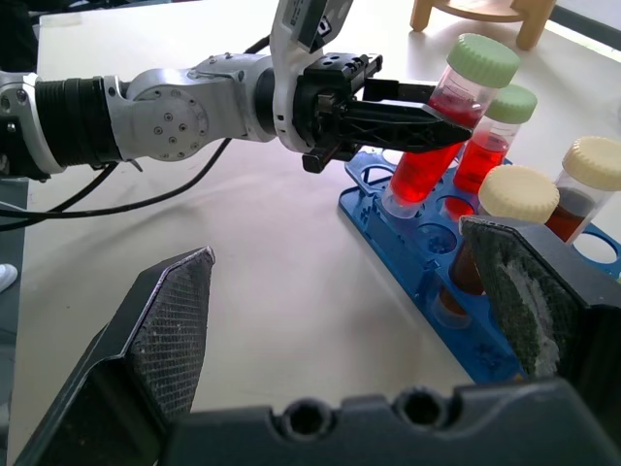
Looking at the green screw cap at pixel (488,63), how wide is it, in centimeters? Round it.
about 3 cm

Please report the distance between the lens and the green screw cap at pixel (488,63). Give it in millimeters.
about 186 mm

